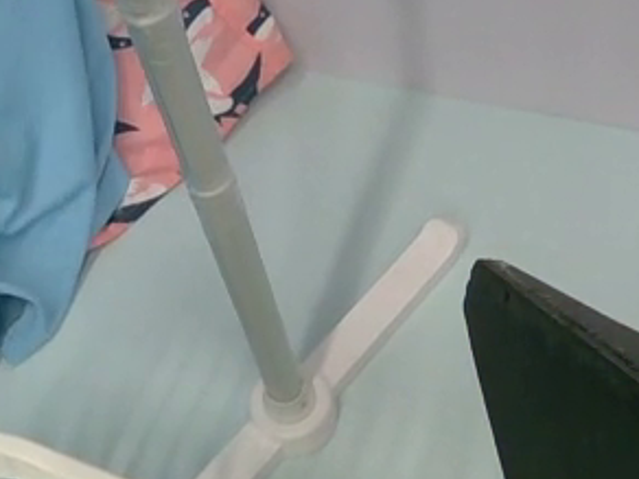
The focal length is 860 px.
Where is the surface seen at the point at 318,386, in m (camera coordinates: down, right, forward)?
(0.097, -0.002, 0.585)

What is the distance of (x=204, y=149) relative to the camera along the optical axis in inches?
15.15

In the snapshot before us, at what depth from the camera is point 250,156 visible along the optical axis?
2.431ft

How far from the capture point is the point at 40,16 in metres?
0.594

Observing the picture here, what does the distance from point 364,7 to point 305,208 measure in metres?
0.175

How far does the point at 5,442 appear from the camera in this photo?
0.437m

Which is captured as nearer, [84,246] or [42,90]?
[42,90]

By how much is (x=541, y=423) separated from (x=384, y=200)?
0.585 meters

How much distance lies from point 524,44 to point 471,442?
1.023 feet

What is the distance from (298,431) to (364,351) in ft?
0.258

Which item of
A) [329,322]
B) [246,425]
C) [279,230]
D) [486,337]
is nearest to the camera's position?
[486,337]

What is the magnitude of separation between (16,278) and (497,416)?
1.873 feet

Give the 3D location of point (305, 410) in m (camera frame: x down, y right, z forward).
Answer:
(0.111, -0.011, 0.574)

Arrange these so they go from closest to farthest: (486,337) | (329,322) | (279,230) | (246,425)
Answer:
(486,337)
(246,425)
(329,322)
(279,230)

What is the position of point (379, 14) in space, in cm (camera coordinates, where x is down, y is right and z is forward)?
(-18.8, 4.9, 71.1)

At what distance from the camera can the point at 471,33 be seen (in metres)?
0.696

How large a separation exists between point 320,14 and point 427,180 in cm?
17.1

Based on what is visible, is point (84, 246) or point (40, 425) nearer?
point (40, 425)

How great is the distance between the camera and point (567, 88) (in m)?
0.711

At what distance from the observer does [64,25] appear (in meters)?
0.608

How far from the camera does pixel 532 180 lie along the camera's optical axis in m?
0.699

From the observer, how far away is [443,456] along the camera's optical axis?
0.581m

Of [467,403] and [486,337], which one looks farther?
[467,403]
